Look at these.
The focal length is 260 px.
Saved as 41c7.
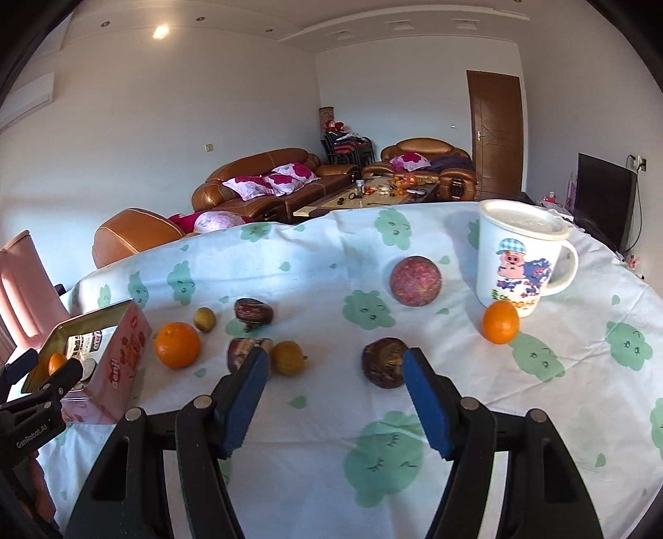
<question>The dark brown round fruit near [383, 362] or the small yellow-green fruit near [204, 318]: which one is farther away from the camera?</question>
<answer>the small yellow-green fruit</answer>
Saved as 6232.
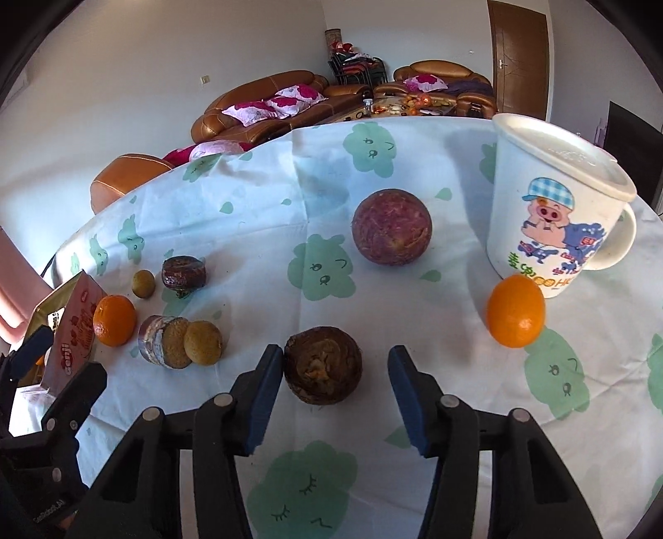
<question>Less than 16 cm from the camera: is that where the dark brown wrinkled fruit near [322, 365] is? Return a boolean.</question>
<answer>true</answer>
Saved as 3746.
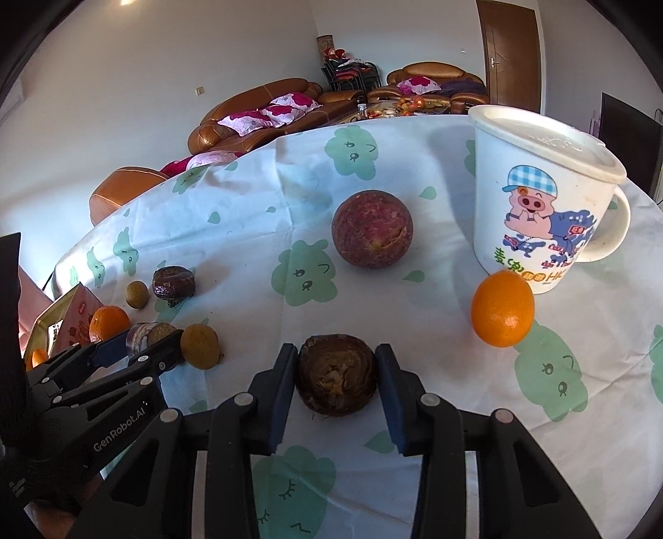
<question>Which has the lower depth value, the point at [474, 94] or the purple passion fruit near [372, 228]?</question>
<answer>the purple passion fruit near [372, 228]</answer>
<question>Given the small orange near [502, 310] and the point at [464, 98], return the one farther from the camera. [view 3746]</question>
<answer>the point at [464, 98]</answer>
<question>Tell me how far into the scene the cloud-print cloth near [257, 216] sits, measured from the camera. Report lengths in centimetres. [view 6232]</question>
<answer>~21 cm</answer>
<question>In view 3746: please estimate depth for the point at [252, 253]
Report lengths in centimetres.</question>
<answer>~21 cm</answer>
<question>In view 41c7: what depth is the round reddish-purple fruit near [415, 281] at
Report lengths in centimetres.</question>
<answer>~22 cm</answer>
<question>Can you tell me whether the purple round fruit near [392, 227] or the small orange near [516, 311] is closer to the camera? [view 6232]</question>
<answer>the small orange</answer>
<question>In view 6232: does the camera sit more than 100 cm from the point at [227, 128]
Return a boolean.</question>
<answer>true</answer>
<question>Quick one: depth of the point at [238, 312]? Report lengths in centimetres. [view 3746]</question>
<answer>~17 cm</answer>
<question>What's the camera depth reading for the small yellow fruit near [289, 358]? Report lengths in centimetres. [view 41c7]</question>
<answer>~19 cm</answer>
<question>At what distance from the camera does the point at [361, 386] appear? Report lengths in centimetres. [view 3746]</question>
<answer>~10 cm</answer>
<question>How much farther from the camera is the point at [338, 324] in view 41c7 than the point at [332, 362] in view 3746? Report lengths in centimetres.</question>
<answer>14 cm</answer>
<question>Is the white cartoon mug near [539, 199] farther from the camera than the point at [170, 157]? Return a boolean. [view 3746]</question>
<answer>false</answer>
